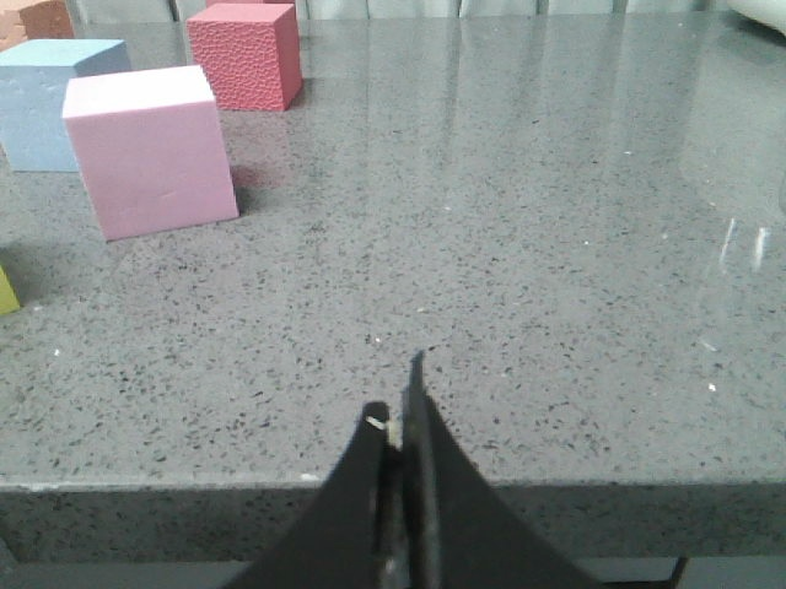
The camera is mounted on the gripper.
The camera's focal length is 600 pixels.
(1) From the tips of the fingers, how far forward along the approach axis is the block located at 143,128 (centimetres)? Roughly is fine.
Solution: approximately 17 centimetres
(2) Give the two-axis move, ignoring depth, that centers the gripper on the block located at 143,128. Report lengths in centimetres. Roughly is fine.
Solution: 11 centimetres to the left / 4 centimetres up
